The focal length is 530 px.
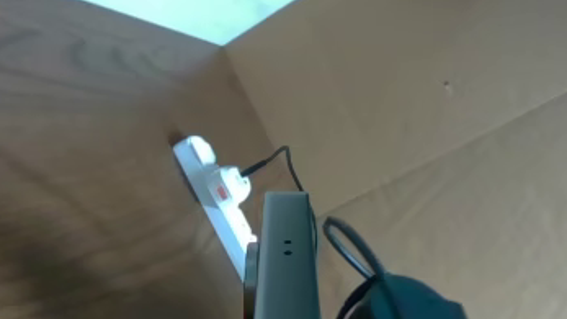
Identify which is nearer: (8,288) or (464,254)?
(8,288)

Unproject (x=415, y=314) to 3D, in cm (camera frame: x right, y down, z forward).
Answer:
(7.2, 8.4, 28.3)

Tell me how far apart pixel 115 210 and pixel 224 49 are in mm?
677

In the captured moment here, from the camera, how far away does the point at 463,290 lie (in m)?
1.035

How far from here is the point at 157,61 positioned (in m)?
0.809

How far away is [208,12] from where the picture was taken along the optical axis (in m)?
0.948

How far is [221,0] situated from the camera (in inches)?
36.66

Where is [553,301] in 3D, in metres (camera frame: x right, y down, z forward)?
(0.516, 0.272, 0.987)

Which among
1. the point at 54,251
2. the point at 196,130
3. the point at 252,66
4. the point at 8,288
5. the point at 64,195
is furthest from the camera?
the point at 252,66

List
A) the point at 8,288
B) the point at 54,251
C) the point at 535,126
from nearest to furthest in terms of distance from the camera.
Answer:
the point at 8,288, the point at 54,251, the point at 535,126

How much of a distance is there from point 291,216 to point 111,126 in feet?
1.729

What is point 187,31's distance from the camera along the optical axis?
97.9 centimetres

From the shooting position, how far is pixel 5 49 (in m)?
0.503

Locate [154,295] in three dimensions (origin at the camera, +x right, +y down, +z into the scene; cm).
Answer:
(-12.6, 13.4, 51.9)

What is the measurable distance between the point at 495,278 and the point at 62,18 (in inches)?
34.28

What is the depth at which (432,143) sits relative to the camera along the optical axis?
1.039 meters

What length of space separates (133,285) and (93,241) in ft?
0.186

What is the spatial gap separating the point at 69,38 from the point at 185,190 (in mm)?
225

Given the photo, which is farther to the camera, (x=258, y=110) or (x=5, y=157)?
(x=258, y=110)

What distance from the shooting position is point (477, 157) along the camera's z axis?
1.016m

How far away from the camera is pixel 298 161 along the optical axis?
111.3cm

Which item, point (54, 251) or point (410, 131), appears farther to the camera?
point (410, 131)

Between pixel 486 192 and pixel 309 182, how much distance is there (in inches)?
13.79
